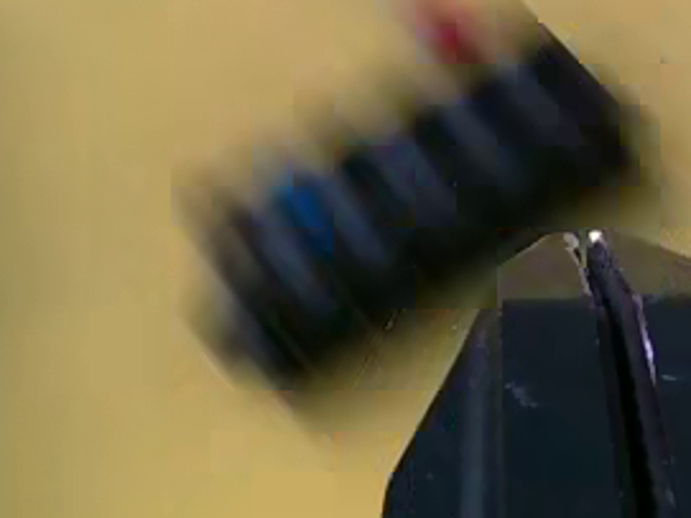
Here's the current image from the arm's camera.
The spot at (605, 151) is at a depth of 21.4 centimeters.
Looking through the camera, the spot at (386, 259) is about 21.5 centimeters away.
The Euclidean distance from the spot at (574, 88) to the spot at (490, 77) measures 2.0 centimeters.
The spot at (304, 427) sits 22.8 centimeters from the camera.
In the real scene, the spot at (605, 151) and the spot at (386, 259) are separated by 5.4 centimeters, point to point.
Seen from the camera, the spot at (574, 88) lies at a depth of 22.3 centimeters.
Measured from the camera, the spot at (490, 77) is 23.0 centimeters away.
